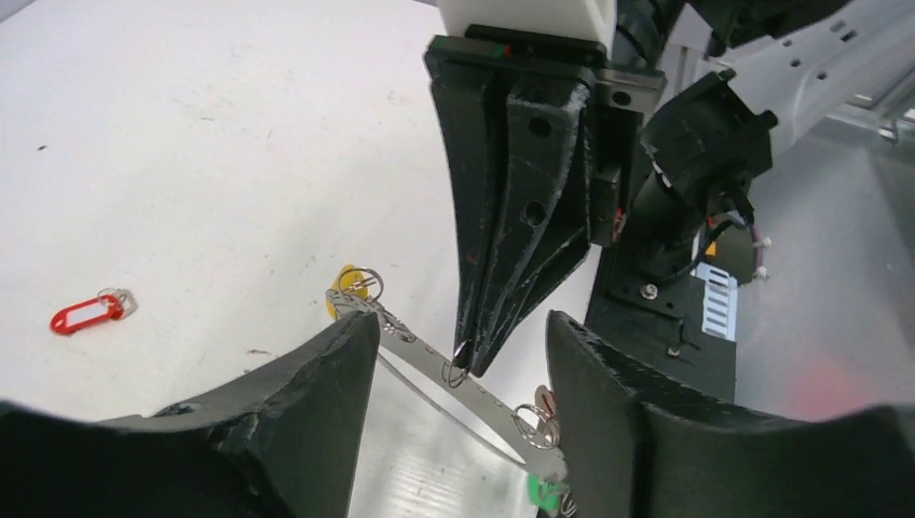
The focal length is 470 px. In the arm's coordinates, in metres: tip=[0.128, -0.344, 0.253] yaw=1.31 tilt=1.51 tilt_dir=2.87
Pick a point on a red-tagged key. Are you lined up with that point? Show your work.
Red-tagged key: pixel (81, 315)
Spot straight below the gripper: (427, 474)
Gap right in the picture ≈ -0.271 m
Gap up in the picture ≈ 0.104 m
Picture right, in the arm's axes = (cos(yaw), sin(yaw)) = (cos(1.31), sin(1.31)) = (0.258, 0.966)
Picture up, in the arm's axes = (-sin(yaw), cos(yaw)) = (-0.966, 0.258)
Move = gap right × picture right + gap up × picture up = -0.271 × (0.258, 0.966) + 0.104 × (-0.966, 0.258) = (-0.170, -0.235) m
New position = tip + move = (0.128, -0.344) + (-0.170, -0.235) = (-0.042, -0.579) m
Length of the move = √((-0.170)² + (-0.235)²) = 0.290 m
Lined up (within 0.02 m)? 0.290 ≥ 0.02, so no
